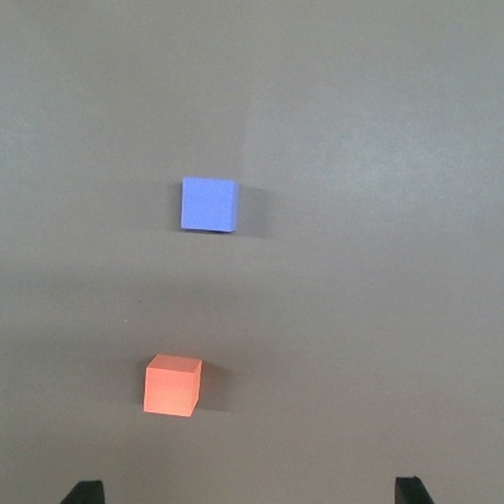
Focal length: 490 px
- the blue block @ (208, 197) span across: 6 cm.
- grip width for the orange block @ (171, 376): 7 cm.
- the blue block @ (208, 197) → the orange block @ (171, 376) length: 23 cm.
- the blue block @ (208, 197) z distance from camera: 58 cm.
